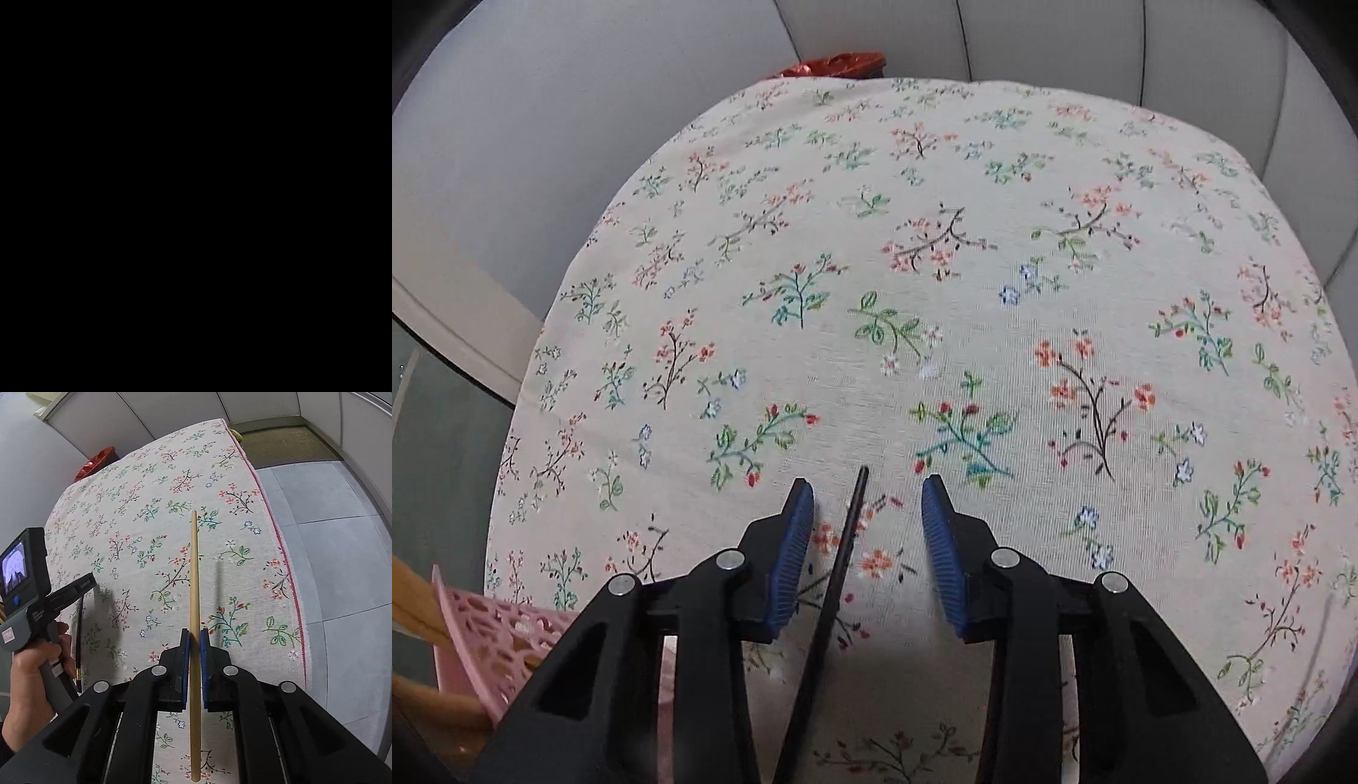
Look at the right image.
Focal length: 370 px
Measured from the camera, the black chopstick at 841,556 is 12.1 centimeters away.
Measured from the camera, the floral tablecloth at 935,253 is 16.9 centimeters away.
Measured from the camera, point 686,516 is 14.3 centimeters away.
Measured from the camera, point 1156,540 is 9.3 centimeters away.
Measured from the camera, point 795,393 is 15.5 centimeters away.
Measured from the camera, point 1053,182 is 17.3 centimeters away.
